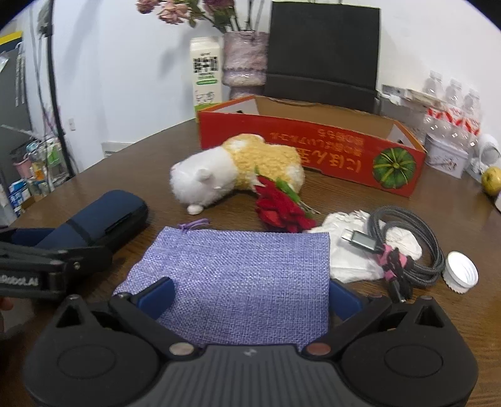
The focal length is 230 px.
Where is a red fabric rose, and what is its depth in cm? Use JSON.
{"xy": [281, 209], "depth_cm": 17.0}
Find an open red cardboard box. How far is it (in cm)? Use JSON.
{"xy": [313, 144], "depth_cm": 27.9}
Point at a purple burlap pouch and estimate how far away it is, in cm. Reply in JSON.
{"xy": [237, 269], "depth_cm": 15.7}
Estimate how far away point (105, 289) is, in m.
0.150
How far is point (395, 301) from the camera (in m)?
0.138
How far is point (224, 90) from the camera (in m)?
0.548
